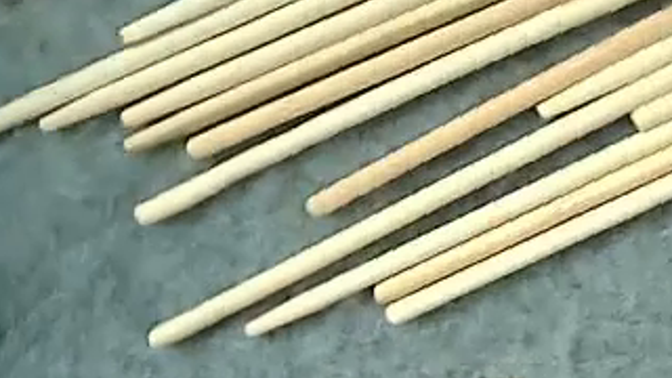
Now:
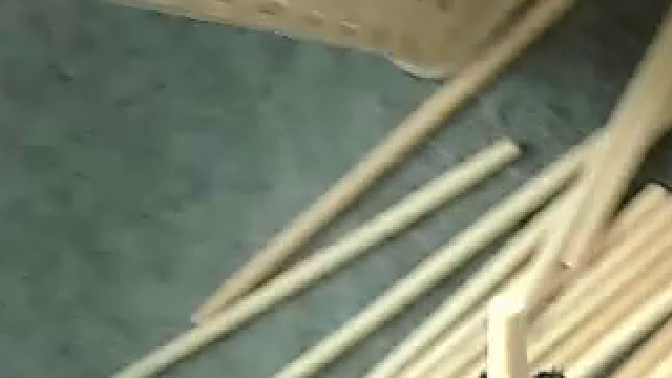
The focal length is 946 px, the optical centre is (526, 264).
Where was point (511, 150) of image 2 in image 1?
out of view
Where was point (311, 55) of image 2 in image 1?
out of view
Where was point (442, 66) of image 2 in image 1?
out of view
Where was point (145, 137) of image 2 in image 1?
out of view
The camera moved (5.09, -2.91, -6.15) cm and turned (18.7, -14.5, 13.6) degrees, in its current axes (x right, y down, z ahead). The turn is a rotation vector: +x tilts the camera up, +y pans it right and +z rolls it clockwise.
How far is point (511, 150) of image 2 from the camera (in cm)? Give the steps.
Match in image 1: out of view, so can't triangulate
Depth by eye ≈ 27.0 cm
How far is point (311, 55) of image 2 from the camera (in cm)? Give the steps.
Match in image 1: out of view, so can't triangulate
Depth by eye ≈ 29.1 cm
